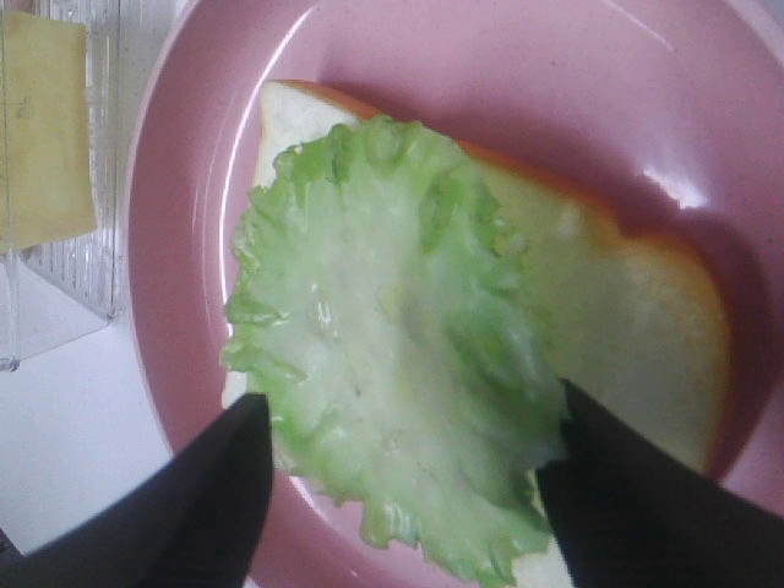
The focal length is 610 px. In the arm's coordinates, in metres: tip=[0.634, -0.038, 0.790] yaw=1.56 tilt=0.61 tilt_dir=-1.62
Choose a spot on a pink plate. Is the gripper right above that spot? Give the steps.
Pink plate: at (649, 103)
Spot straight below the gripper: (400, 424)
Offset right in the image ≈ 0.028 m
Offset up in the image ≈ 0.060 m
Image right, in the arm's axes = (cos(yaw), sin(yaw)) = (cos(1.56), sin(1.56)) = (0.011, 1.000)
Image up, in the arm's axes = (-sin(yaw), cos(yaw)) = (-1.000, 0.011)
Move = offset right * image right + offset up * image up = 0.028 * (0.011, 1.000) + 0.060 * (-1.000, 0.011) = (-0.060, 0.029) m
Target = tip + move = (0.634, -0.038) + (-0.060, 0.029) = (0.574, -0.009) m
Length of the move = sqrt((-0.060)^2 + 0.029^2) = 0.067 m
Lined up (within 0.02 m)? 0.067 >= 0.02, so no
